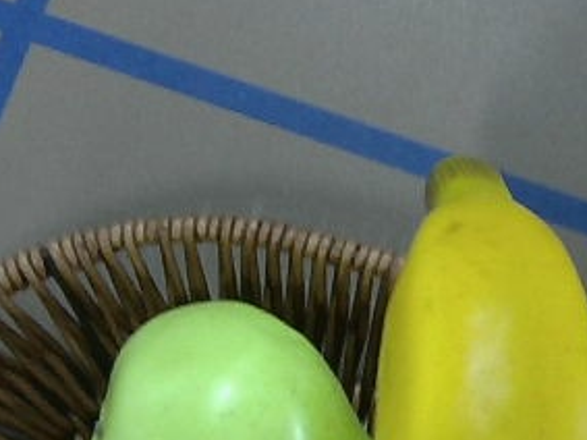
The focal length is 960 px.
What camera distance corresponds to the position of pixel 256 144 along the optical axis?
0.299m

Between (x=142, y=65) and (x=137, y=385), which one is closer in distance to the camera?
(x=137, y=385)

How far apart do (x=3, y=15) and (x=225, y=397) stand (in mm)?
157

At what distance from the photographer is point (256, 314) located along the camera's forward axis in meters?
0.242

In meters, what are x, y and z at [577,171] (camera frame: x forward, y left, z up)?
(0.289, -0.088, 0.015)

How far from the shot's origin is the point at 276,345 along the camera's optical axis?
23.3cm

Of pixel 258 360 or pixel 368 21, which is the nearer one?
pixel 258 360

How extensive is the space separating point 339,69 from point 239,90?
0.104 ft

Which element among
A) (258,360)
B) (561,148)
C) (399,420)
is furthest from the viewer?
(561,148)

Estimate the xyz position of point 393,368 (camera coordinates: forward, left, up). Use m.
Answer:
(0.148, -0.016, -0.023)

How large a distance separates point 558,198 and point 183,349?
127 millimetres

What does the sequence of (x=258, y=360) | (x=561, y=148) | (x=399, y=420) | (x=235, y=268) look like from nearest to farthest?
(x=399, y=420)
(x=258, y=360)
(x=235, y=268)
(x=561, y=148)

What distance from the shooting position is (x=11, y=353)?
27.0cm

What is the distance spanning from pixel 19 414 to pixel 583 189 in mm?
177

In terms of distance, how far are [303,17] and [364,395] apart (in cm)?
11.9

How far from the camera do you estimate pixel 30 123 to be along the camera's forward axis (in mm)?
306

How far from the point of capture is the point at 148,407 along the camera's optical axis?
226mm

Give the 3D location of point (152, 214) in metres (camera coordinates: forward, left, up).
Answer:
(0.298, 0.042, 0.002)

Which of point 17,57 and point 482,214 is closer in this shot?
point 482,214

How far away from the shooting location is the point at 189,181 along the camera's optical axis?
299mm

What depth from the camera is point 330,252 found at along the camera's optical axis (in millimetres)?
253

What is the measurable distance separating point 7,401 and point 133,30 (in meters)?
0.119

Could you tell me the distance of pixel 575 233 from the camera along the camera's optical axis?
28.6 centimetres
